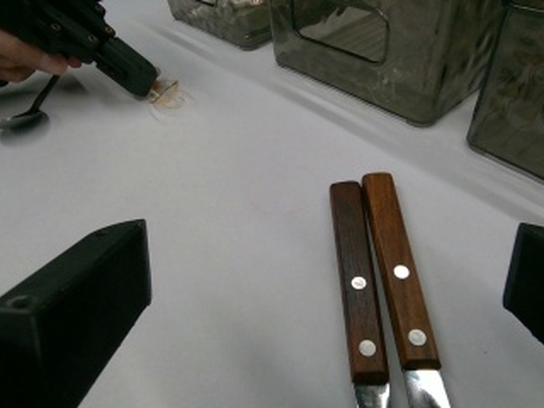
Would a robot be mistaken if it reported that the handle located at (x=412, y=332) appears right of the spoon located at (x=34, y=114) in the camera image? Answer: no
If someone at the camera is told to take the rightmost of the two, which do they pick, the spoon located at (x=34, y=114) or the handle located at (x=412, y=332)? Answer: the handle
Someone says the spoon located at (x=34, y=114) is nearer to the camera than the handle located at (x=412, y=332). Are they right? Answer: no
